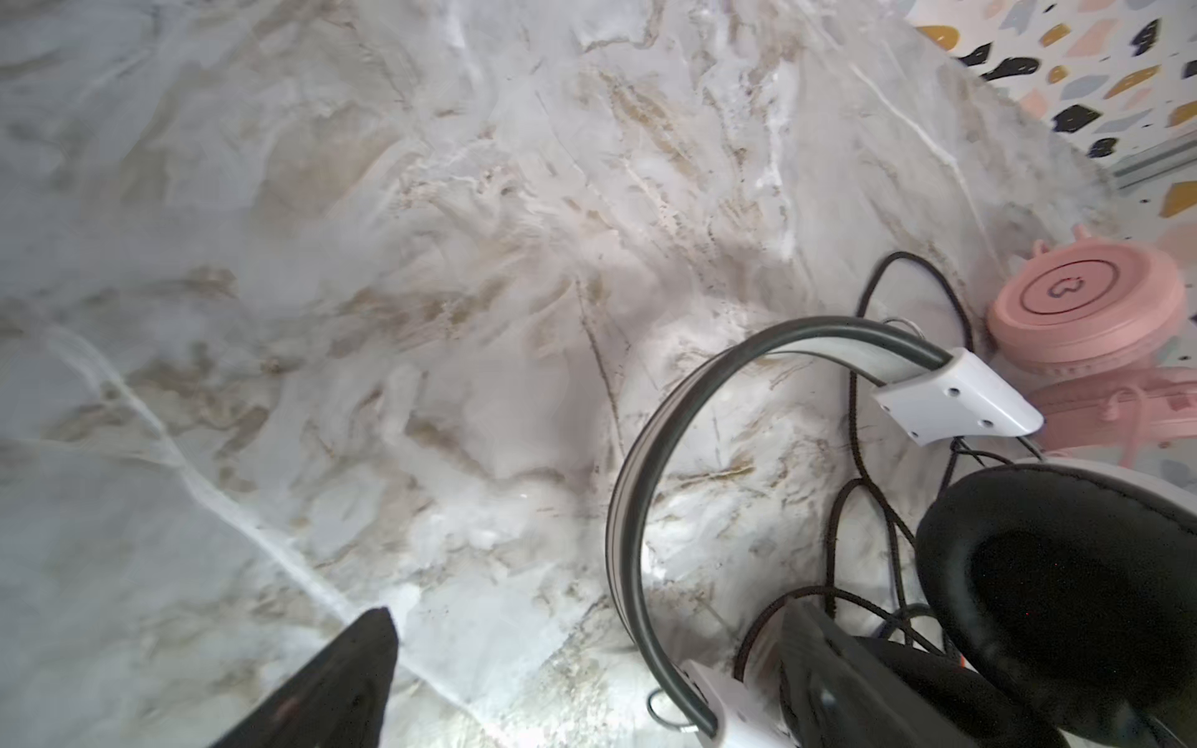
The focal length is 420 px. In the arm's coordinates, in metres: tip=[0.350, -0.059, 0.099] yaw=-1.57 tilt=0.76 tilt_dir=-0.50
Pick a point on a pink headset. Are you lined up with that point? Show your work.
Pink headset: pixel (1089, 310)
Spot straight below the gripper: (496, 563)
Gap right in the image ≈ 0.406 m
Gap up in the image ≈ 0.143 m
Image right, in the arm's axes = (cos(yaw), sin(yaw)) = (cos(-1.57), sin(-1.57)) = (0.001, -1.000)
Image up, in the arm's axes = (-sin(yaw), cos(yaw)) = (1.000, 0.001)
Move = gap right × image right + gap up × image up = 0.406 × (0.001, -1.000) + 0.143 × (1.000, 0.001) = (0.143, -0.406) m
Goal = tip + move = (0.350, -0.059) + (0.143, -0.406) = (0.493, -0.465) m
Distance to move = √(0.143² + (-0.406)²) = 0.430 m
Lined up (within 0.02 m)? 0.430 ≥ 0.02, so no
